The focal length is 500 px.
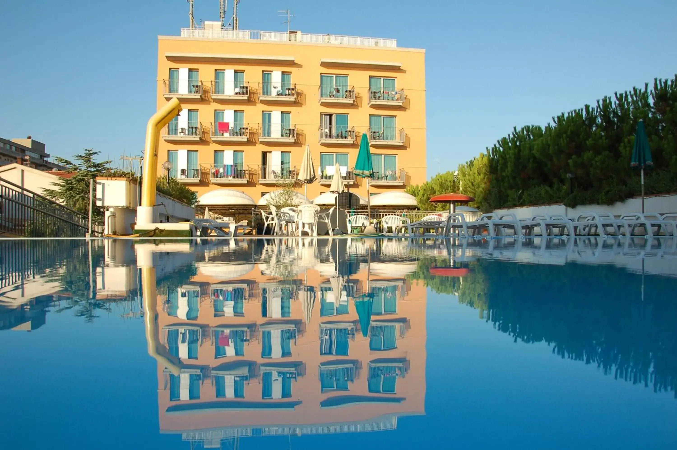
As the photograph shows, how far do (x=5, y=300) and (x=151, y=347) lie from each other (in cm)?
122

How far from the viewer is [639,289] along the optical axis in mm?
2410

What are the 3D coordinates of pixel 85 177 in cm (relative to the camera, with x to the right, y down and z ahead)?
(-780, -145, 1530)

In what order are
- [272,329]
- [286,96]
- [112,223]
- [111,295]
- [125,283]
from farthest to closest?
[286,96]
[112,223]
[125,283]
[111,295]
[272,329]

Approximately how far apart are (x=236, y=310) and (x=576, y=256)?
3887mm

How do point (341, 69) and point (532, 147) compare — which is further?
point (341, 69)

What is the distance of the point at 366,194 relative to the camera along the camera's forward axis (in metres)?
27.8

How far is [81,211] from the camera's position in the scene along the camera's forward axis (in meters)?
14.2

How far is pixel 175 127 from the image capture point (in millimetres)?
27156

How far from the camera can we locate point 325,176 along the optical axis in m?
27.9

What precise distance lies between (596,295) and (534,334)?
93 centimetres

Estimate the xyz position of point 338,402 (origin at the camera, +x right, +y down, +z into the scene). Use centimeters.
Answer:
(0, 33, 91)

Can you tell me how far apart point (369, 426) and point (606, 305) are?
4.98 feet

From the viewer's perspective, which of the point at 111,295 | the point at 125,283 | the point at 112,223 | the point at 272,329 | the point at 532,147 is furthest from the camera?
the point at 532,147

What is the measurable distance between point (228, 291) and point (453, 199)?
1383 cm

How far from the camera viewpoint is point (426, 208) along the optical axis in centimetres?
2361

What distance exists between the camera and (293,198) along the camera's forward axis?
69.4 ft

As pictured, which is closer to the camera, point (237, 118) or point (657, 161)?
point (657, 161)

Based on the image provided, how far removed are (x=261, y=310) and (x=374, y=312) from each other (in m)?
0.41

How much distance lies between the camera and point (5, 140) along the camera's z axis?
2354 inches

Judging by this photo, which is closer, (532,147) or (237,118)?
(532,147)

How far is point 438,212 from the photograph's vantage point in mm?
18188

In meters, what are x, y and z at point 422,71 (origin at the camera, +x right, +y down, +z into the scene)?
(4.96, -9.06, 29.31)
